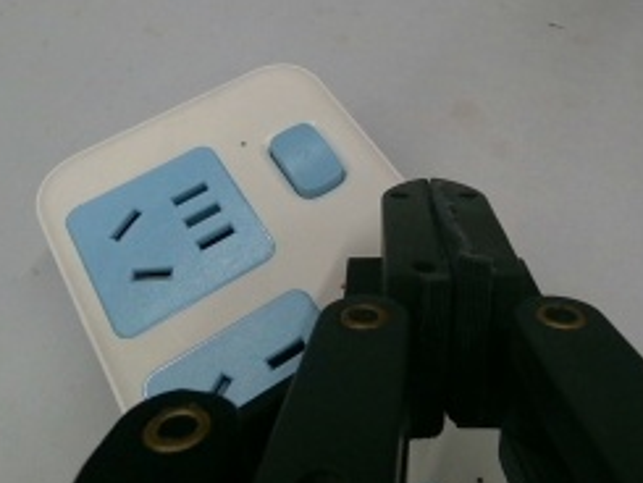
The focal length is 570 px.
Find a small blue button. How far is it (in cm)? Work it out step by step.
Location: (300, 153)
Edge pixels: (286, 174), (330, 145)
Span in pixels = √((330 − 286)² + (174 − 145)²) = 53 px
True span ≈ 1.1 cm
Distance = focal length × true span / span in pixels = 570 × 1.1 / 53 = 11.8 cm
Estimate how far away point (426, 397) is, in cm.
7.9
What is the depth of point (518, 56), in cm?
17.7
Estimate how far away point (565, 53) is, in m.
0.18
